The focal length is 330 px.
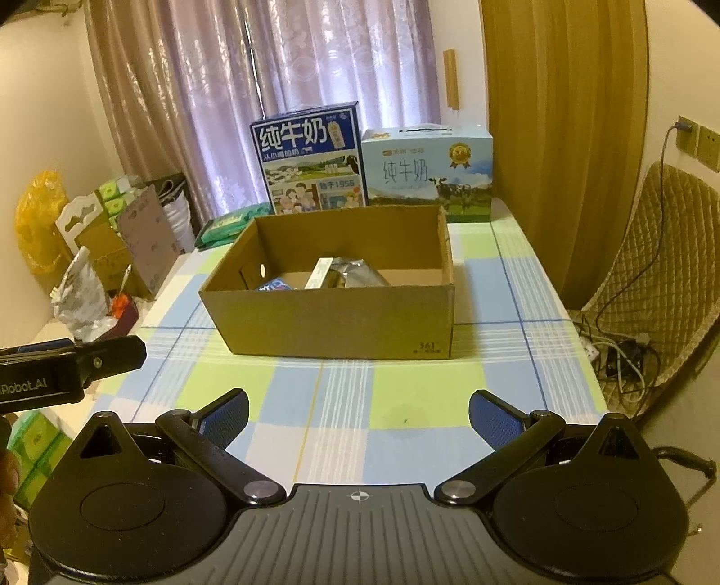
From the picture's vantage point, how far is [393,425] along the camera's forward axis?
385mm

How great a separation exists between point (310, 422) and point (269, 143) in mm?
561

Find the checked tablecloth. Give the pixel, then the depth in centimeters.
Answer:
[341, 405], 41.9 centimeters

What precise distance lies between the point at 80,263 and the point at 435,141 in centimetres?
127.5

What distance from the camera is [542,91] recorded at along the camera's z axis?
59.5 centimetres

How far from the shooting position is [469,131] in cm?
62.1

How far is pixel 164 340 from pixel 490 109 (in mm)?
868

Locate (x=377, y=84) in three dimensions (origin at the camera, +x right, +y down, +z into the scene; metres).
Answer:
(0.086, -1.045, 1.301)

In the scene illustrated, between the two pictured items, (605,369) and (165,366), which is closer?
(165,366)

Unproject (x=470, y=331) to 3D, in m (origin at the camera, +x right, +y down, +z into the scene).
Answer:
(0.165, 0.030, 0.483)

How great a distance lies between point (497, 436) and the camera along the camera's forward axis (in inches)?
3.86

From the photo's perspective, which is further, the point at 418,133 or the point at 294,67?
the point at 294,67

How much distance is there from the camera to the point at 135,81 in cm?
122.9

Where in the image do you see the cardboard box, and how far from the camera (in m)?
[333,324], 0.430 m

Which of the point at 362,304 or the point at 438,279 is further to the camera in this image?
the point at 438,279

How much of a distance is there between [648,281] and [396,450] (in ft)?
2.611

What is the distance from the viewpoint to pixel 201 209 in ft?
5.585

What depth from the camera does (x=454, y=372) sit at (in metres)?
0.432

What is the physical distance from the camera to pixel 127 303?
106.8 centimetres
